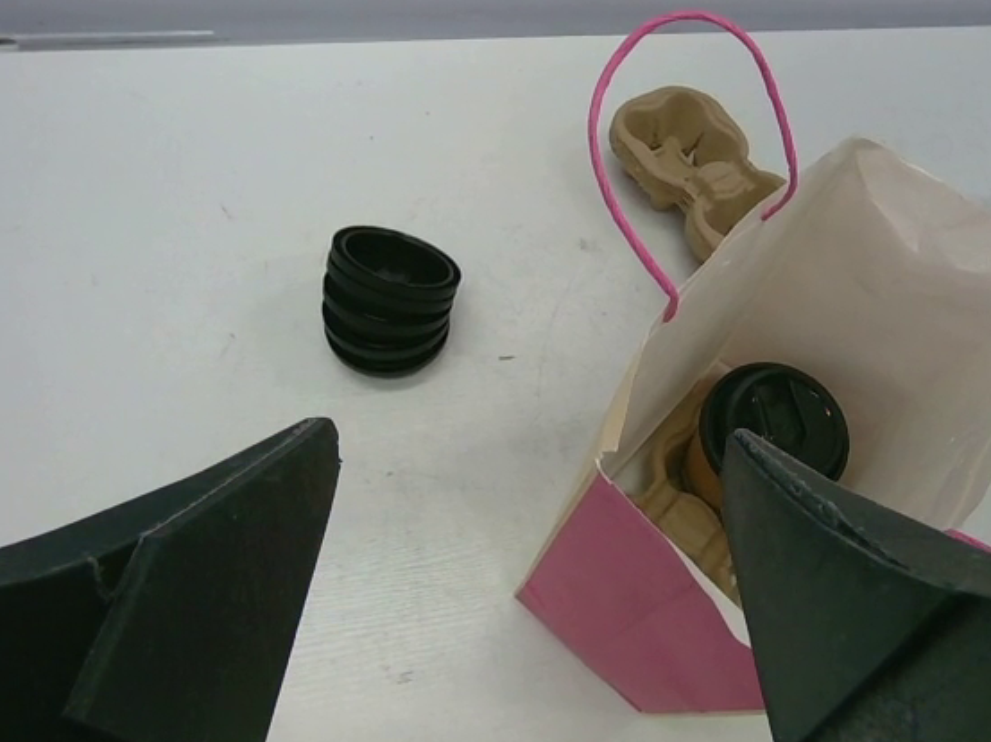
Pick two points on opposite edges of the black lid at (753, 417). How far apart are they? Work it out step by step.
Real span ≈ 8.3 cm
Edge pixels: (702, 415), (845, 423)
Apparent span = sqrt((845 - 702)^2 + (423 - 415)^2) = 143 px
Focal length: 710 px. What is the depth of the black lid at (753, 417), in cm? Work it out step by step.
Distance from the camera = focal length * real span / apparent span = 710 * 8.3 / 143 = 41.2 cm
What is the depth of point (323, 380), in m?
0.510
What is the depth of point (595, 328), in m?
0.563
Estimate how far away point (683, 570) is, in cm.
22.9
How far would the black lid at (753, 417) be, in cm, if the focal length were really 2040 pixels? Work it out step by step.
Distance from the camera = focal length * real span / apparent span = 2040 * 8.3 / 143 = 118.4 cm
